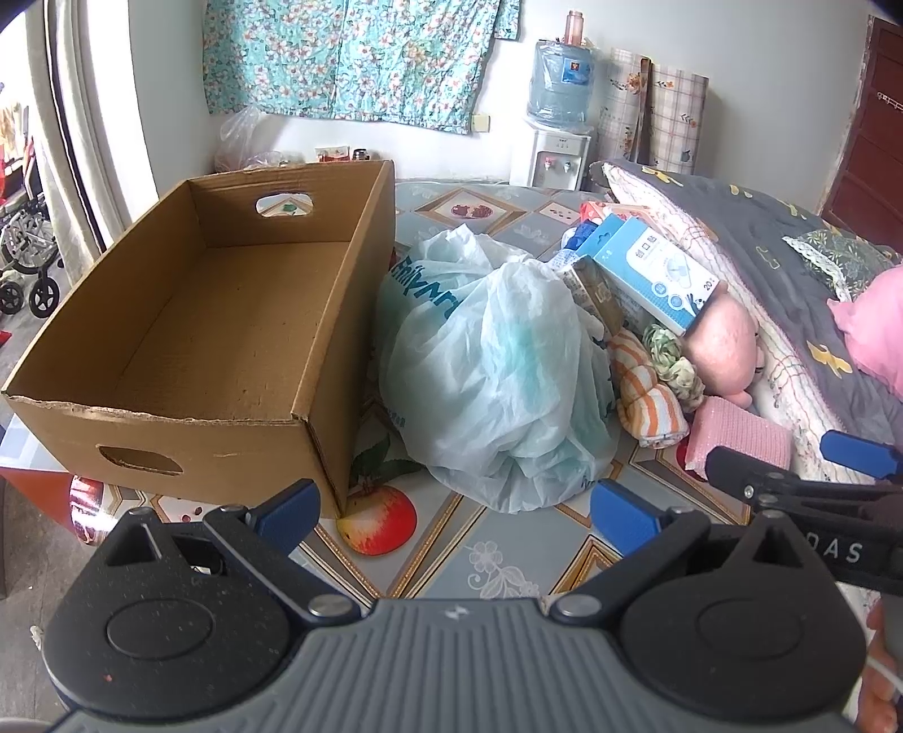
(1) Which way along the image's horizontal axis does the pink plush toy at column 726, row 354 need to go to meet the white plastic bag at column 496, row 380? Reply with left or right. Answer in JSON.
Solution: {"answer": "left"}
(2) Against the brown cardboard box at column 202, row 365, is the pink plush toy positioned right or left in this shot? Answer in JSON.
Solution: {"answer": "right"}
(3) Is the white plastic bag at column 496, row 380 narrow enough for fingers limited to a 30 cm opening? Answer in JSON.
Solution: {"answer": true}
